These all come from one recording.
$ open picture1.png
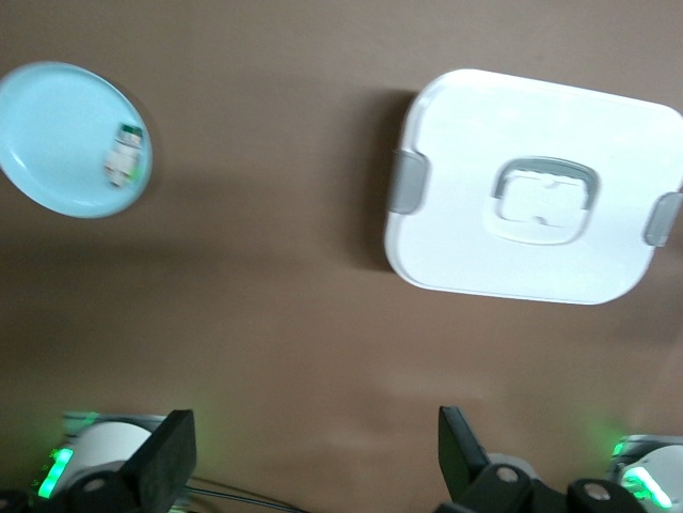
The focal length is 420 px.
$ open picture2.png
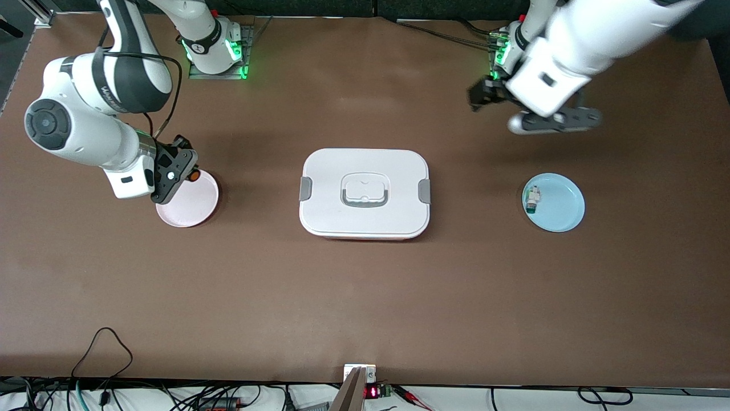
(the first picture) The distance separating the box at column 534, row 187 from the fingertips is 0.39 meters.
